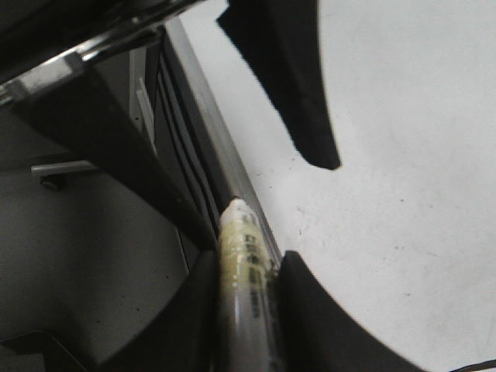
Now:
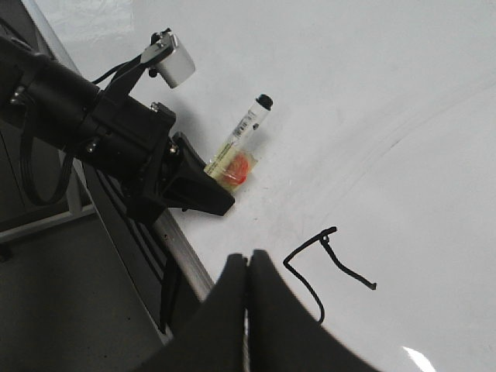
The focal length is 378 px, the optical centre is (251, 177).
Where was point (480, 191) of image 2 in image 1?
out of view
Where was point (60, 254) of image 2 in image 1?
[111, 196]
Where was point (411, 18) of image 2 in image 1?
out of view
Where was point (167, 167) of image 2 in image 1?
moved
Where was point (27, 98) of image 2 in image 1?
moved
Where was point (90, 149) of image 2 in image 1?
moved
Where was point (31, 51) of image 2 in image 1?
moved
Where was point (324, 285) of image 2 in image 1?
out of view
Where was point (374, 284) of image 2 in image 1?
out of view
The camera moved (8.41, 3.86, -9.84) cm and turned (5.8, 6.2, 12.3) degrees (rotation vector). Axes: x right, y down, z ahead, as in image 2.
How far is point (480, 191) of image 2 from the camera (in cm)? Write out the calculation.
Match in image 1: out of view, so can't triangulate
Depth by eye ≈ 27.5 cm
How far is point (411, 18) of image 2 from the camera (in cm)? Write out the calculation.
Match in image 1: out of view, so can't triangulate
Depth by eye ≈ 33.5 cm
